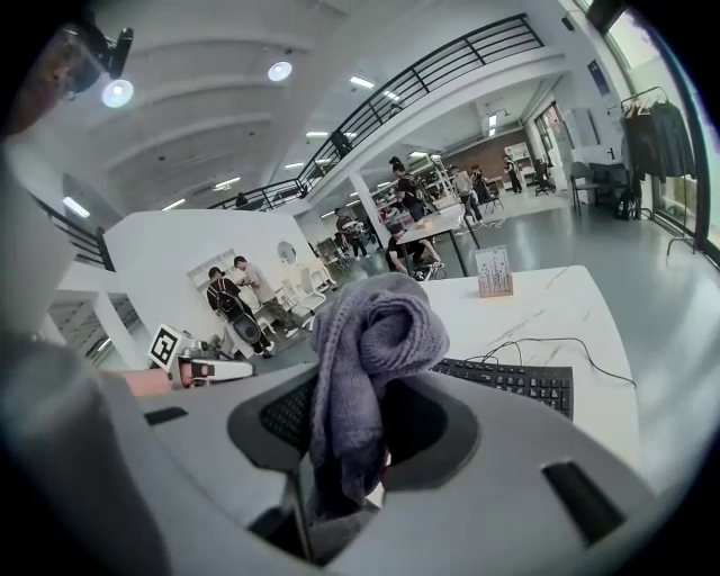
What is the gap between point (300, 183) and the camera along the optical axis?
230.16 inches

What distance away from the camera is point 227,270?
2845 millimetres

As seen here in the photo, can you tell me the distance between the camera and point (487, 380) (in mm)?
240

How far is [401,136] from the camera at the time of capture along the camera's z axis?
2927 millimetres

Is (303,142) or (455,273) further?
(303,142)

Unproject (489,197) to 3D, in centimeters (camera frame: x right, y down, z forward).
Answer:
(416.4, -265.3, 416.9)

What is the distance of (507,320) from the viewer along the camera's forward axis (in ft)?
1.118

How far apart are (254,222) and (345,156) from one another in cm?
291.0

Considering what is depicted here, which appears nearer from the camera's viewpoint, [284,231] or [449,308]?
[449,308]

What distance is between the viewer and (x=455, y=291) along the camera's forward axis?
558 millimetres

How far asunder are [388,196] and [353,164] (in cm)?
128.8

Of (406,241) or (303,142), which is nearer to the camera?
(406,241)

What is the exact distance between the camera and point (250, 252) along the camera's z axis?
3.259m

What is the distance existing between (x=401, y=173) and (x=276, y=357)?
12.990 ft

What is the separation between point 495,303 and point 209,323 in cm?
372.0

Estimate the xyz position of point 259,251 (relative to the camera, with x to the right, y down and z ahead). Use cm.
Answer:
(-216.2, -67.9, 342.2)

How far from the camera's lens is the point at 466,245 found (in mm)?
2579
